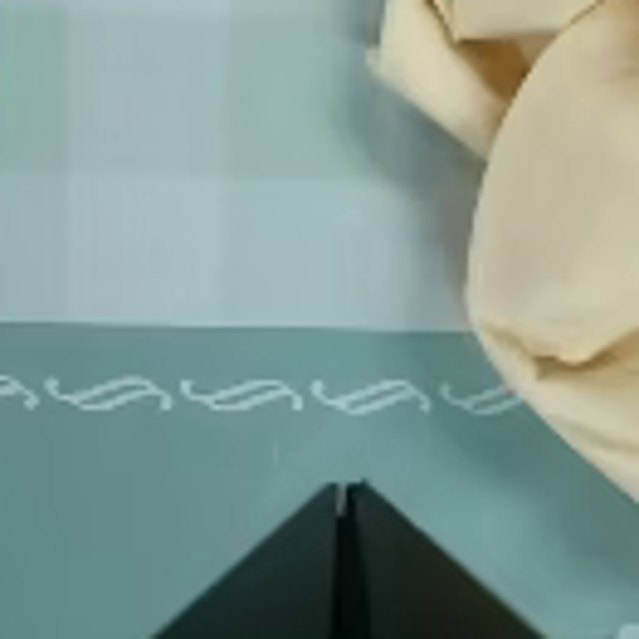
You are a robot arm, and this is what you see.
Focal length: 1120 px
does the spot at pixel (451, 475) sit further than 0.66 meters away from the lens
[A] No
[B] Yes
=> [A]
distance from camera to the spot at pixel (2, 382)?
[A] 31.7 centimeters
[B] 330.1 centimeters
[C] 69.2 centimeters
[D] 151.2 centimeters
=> [A]
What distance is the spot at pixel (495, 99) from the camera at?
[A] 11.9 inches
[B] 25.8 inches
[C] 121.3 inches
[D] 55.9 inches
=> [A]
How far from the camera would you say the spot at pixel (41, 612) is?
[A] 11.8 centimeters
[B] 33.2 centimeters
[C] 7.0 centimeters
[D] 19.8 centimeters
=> [B]
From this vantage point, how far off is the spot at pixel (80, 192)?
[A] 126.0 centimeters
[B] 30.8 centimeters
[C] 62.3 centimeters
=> [B]
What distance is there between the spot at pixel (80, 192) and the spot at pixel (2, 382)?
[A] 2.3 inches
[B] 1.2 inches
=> [A]
